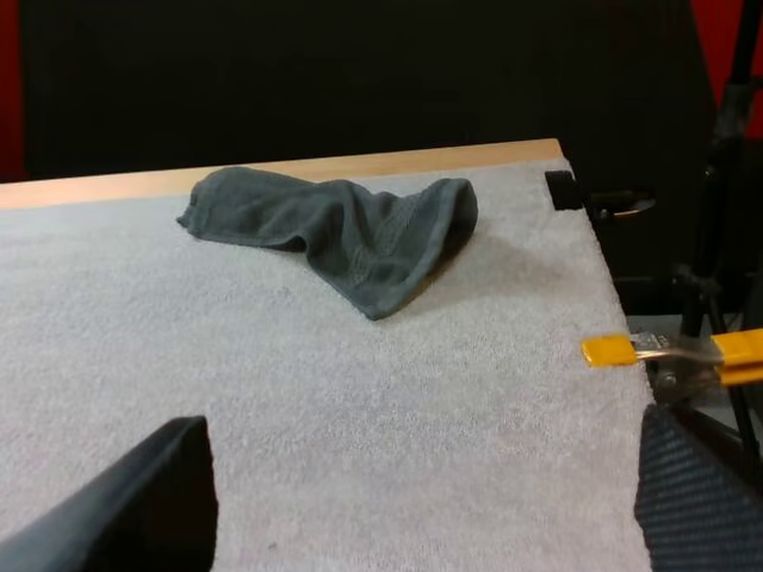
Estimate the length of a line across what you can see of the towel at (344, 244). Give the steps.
True size ≈ 23.7 cm
Edge pixels: (195, 237), (457, 251)
Apparent size = √((457 − 195)² + (251 − 237)²) = 262 px
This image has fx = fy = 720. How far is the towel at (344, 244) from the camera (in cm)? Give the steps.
Distance from the camera = focal length × true size / apparent size = 720 × 23.7 / 262 = 65.1 cm
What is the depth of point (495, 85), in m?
1.226
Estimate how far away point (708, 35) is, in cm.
126.4
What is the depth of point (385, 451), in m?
0.450
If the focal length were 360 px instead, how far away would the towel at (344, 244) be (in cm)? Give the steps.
Distance from the camera = focal length × true size / apparent size = 360 × 23.7 / 262 = 32.6 cm
